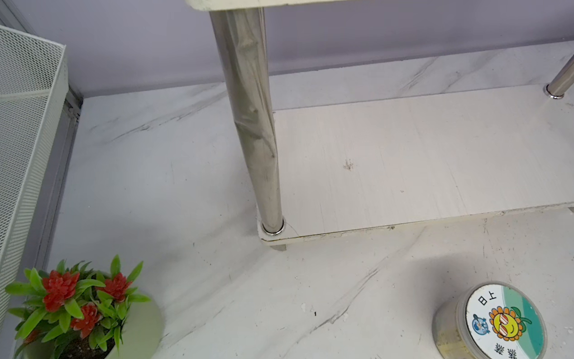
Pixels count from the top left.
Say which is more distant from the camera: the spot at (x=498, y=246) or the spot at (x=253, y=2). the spot at (x=498, y=246)
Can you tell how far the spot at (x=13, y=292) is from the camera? 0.247 m
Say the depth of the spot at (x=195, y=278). 0.417 m
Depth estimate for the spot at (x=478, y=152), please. 0.422 m
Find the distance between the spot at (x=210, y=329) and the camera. 0.381 m
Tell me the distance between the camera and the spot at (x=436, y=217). 0.375 m
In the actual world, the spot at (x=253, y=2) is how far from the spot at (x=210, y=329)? 0.357 m
